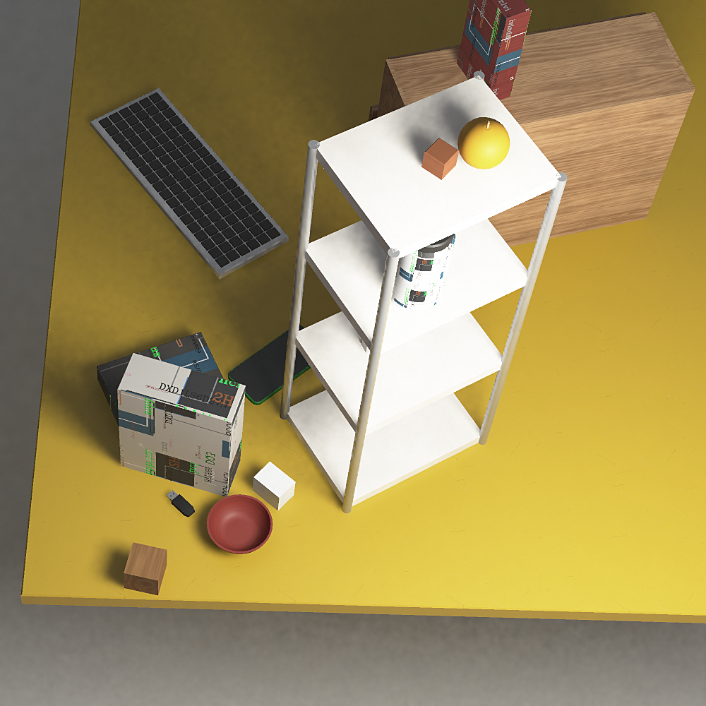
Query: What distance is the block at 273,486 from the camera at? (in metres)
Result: Around 2.46 m.
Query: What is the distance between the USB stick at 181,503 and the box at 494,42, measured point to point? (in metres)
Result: 0.77 m or so.
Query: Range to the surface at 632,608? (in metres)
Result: It's roughly 2.45 m from the lens.
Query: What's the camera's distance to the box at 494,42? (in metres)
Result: Depth: 2.43 m.
